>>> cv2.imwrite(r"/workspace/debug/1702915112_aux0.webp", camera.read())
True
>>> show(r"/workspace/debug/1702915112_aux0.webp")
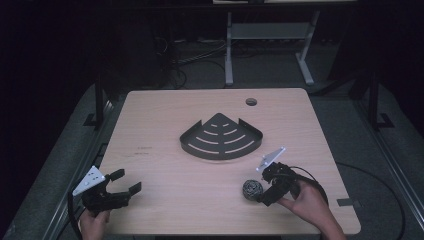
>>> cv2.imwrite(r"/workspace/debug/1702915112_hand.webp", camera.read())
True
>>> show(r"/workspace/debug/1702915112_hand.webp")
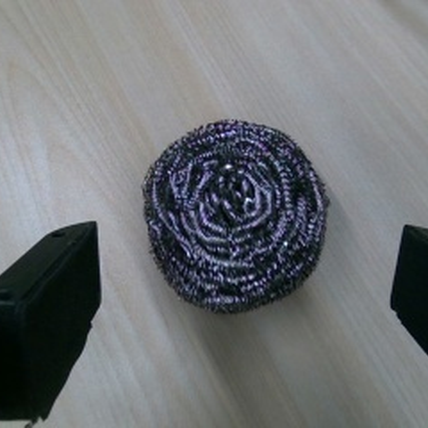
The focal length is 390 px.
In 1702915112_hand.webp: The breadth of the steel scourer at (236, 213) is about six centimetres.
